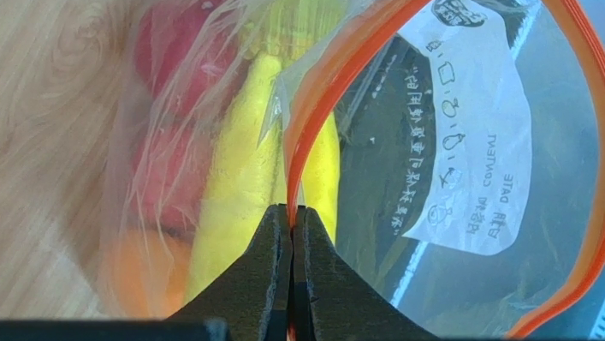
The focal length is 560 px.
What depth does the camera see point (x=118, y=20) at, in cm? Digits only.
32.8
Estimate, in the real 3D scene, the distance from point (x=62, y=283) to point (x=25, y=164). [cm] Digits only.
7.6
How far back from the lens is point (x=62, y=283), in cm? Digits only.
33.8
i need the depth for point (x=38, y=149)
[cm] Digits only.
31.7
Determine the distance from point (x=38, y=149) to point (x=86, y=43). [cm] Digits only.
6.7
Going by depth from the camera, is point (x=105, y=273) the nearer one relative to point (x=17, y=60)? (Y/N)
N.
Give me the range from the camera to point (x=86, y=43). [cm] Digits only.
32.1
